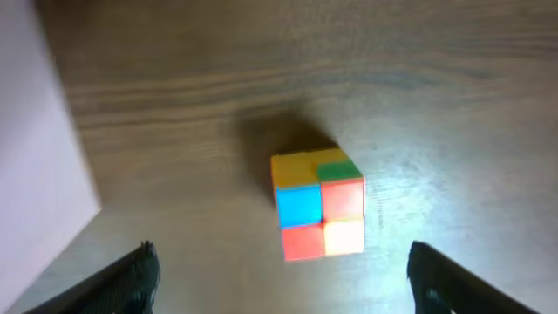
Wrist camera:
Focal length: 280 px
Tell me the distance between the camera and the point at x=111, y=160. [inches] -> ~7.7 inches
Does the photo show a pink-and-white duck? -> nope
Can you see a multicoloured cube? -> yep
